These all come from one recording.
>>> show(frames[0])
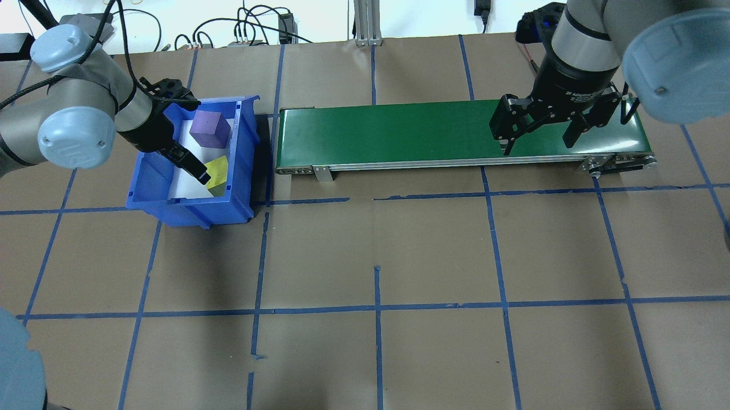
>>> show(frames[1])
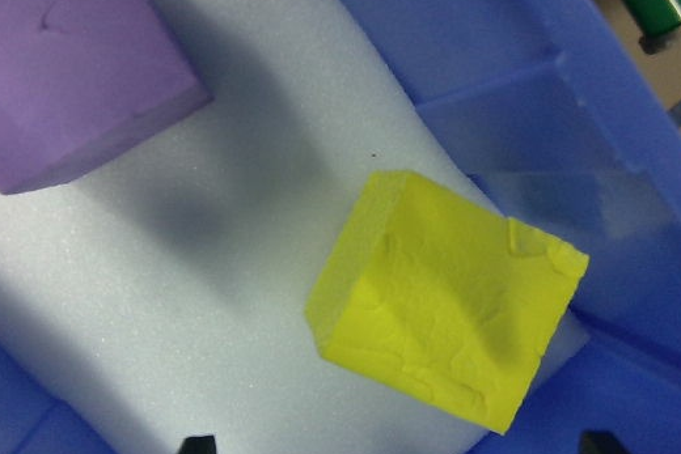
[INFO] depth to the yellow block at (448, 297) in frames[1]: 172 millimetres.
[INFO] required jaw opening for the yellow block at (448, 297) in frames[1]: 79 millimetres.
